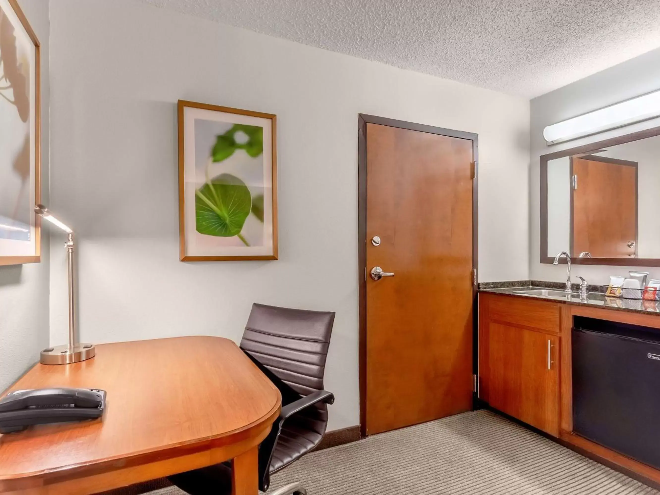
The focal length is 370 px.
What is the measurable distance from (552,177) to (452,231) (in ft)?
3.14

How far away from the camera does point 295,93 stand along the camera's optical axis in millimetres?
2218

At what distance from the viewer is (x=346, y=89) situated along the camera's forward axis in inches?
93.3

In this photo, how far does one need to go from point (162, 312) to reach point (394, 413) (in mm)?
1638

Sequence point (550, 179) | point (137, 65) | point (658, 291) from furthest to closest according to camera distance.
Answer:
point (550, 179)
point (658, 291)
point (137, 65)

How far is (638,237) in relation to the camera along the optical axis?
244 cm

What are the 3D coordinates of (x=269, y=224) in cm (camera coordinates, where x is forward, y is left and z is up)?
(210, 35, 13)

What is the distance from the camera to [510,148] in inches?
119

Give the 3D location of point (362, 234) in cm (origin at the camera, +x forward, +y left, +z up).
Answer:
(239, -21, 9)

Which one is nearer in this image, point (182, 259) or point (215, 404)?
point (215, 404)

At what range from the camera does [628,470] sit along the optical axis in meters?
2.01

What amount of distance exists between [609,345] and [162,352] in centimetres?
226

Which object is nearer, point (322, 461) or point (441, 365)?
point (322, 461)

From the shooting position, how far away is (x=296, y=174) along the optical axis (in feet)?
7.26

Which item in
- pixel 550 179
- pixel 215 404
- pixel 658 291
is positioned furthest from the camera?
pixel 550 179

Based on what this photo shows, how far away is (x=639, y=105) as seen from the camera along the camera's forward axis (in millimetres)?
2380

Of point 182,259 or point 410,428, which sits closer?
point 182,259

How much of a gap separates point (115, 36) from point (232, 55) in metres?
0.57

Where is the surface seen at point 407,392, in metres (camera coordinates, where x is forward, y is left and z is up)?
(2.54, -0.53, -0.99)

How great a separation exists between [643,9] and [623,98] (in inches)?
27.7

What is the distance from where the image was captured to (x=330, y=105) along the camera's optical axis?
232 cm

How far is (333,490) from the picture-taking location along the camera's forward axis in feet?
6.09

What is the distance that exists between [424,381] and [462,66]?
2.18 meters
